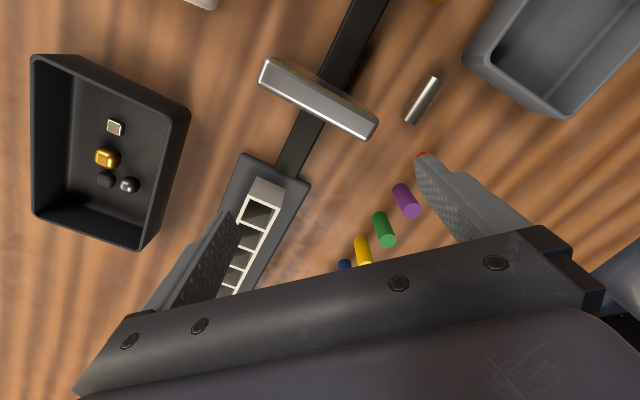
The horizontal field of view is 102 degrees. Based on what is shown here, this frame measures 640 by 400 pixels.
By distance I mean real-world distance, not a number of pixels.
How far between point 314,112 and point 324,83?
0.043 meters

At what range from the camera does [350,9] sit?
0.246m

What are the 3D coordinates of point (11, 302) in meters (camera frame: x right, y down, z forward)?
(-0.548, 0.182, 0.464)

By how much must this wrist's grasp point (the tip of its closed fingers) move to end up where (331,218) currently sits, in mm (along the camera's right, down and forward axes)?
(16, 27, 223)

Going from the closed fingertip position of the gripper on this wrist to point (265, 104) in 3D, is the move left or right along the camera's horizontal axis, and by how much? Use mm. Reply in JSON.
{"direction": "left", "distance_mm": 64}

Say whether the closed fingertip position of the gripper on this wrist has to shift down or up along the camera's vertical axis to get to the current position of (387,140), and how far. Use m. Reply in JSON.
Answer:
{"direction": "up", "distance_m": 0.073}

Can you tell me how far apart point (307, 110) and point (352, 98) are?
0.067 m

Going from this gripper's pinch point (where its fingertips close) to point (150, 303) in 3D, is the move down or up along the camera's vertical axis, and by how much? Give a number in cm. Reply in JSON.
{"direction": "down", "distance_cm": 4.1}

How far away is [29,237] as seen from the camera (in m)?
0.395

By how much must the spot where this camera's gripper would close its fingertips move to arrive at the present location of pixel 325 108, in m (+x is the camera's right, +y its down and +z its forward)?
(0.004, -0.077, 0.064)

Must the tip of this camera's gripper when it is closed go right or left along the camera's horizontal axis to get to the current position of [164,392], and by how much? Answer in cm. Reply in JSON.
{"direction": "left", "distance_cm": 3.2}

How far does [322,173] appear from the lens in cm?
34.6

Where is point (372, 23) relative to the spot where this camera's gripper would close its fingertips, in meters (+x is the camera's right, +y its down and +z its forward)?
(0.050, -0.169, 0.095)

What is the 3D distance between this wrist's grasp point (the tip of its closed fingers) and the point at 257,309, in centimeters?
9.6

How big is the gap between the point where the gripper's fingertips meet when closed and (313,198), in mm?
208

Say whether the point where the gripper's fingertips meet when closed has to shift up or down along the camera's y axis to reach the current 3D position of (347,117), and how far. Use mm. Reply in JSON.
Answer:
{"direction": "up", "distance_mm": 70}

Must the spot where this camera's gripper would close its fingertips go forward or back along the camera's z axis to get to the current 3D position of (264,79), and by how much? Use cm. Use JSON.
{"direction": "forward", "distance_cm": 5.3}

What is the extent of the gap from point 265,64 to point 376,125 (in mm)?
103

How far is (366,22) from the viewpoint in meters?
0.251

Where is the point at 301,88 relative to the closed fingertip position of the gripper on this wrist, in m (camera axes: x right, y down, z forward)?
(-0.016, -0.090, 0.056)
